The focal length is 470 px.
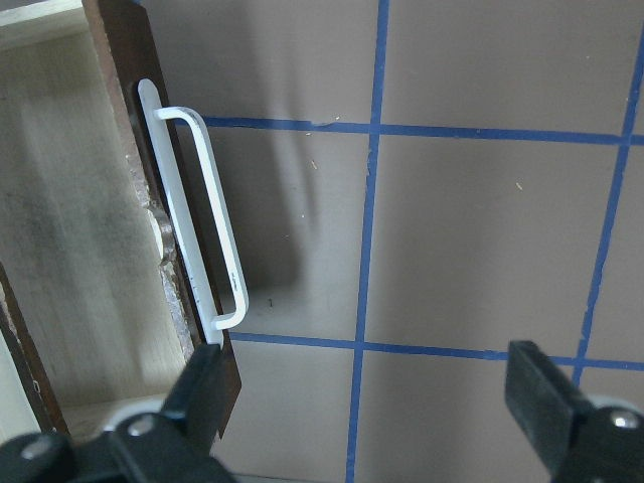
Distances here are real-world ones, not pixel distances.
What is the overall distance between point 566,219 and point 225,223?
334mm

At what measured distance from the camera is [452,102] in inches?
17.64

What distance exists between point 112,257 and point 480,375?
0.393 meters

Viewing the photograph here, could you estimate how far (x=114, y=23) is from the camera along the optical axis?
0.973 ft

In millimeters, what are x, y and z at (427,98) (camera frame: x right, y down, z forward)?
(93, -135, 449)

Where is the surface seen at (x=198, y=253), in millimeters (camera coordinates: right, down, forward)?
(-96, 10, 346)

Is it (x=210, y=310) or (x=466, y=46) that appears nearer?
(x=210, y=310)

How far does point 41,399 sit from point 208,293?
0.435 ft

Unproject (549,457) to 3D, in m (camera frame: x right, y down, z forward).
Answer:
(0.052, 0.051, 0.111)

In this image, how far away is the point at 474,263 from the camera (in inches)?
19.17

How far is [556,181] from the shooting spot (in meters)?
0.459

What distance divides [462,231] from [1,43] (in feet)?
1.375

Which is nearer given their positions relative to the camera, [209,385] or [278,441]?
[209,385]

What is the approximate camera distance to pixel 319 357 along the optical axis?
530 millimetres

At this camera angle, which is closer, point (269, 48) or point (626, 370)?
point (269, 48)

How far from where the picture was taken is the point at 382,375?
20.84 inches

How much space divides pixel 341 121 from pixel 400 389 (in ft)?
0.991

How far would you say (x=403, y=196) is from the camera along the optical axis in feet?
1.560

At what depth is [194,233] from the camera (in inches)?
13.53

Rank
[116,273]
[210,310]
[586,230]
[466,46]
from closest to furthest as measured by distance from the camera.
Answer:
[210,310] → [116,273] → [466,46] → [586,230]

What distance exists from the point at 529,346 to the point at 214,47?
0.422m

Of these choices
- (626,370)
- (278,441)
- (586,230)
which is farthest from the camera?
(278,441)

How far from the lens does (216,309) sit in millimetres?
377
